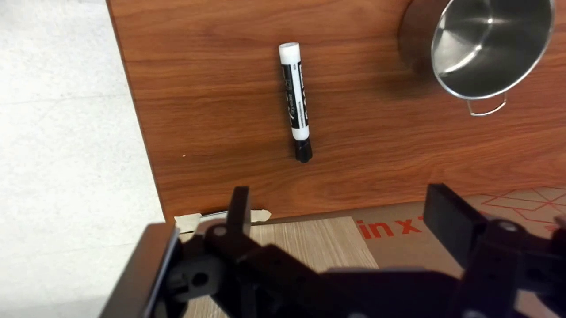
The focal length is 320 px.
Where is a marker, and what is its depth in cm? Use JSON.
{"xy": [289, 52], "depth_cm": 27.5}
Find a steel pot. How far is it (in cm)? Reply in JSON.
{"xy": [472, 40], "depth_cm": 29.7}
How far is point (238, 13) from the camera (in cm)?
27.3
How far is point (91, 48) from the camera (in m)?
0.922
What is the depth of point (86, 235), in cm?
121.8
